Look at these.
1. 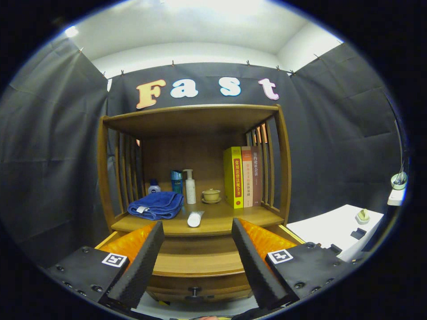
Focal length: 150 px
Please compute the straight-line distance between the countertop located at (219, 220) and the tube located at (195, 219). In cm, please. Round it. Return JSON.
{"value_cm": 9}
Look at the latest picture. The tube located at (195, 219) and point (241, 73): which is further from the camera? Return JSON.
{"value": "point (241, 73)"}
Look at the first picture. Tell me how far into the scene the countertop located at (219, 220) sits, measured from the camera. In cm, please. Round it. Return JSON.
{"value_cm": 43}
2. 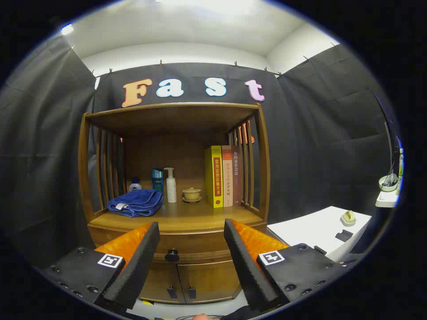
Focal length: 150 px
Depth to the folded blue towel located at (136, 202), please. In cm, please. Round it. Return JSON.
{"value_cm": 44}
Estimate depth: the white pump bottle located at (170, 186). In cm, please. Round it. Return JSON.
{"value_cm": 65}
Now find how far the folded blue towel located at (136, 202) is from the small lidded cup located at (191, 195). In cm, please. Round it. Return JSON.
{"value_cm": 26}
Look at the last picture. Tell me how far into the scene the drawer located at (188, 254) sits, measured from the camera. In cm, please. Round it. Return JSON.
{"value_cm": 34}
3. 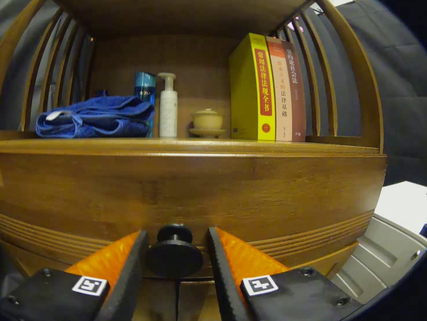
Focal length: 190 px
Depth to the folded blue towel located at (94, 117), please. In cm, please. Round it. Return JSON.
{"value_cm": 21}
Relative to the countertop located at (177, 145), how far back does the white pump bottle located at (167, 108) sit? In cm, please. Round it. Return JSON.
{"value_cm": 29}
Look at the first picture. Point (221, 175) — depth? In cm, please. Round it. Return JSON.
{"value_cm": 72}
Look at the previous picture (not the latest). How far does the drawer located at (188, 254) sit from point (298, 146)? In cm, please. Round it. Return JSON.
{"value_cm": 147}
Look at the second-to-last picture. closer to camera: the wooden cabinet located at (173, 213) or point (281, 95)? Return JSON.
{"value": "wooden cabinet located at (173, 213)"}
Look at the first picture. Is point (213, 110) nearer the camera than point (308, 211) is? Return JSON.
{"value": true}
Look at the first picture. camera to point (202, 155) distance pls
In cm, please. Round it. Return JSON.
{"value_cm": 72}
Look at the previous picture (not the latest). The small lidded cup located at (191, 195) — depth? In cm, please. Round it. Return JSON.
{"value_cm": 63}
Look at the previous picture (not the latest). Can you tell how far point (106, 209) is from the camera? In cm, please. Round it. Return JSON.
{"value_cm": 41}
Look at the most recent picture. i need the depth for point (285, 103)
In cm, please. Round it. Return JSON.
{"value_cm": 37}
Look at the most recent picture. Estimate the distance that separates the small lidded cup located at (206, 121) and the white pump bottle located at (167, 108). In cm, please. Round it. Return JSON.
{"value_cm": 10}
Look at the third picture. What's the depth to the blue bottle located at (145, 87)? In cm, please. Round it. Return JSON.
{"value_cm": 40}
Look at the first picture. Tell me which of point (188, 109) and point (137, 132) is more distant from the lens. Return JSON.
{"value": "point (137, 132)"}
